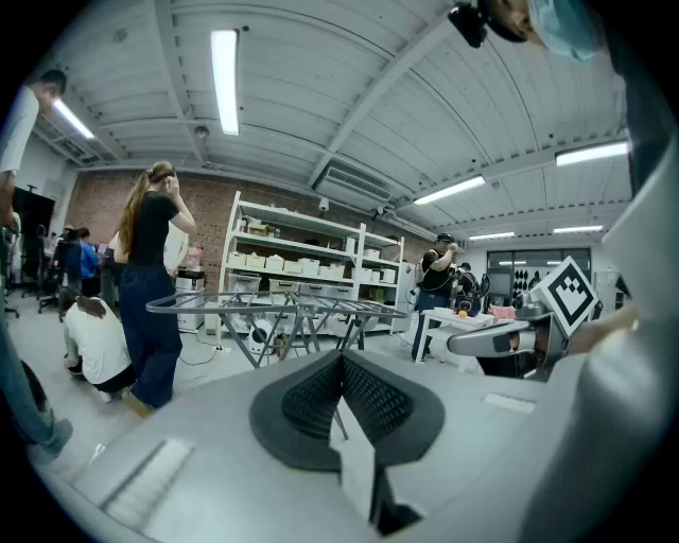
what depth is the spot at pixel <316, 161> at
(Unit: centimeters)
Roughly 235.0 cm.
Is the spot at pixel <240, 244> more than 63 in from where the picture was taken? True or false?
True
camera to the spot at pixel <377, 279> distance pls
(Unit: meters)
It's roughly 2.852 m from the lens.
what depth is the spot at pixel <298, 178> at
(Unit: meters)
2.764 m from the camera.
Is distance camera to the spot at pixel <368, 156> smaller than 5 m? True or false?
True
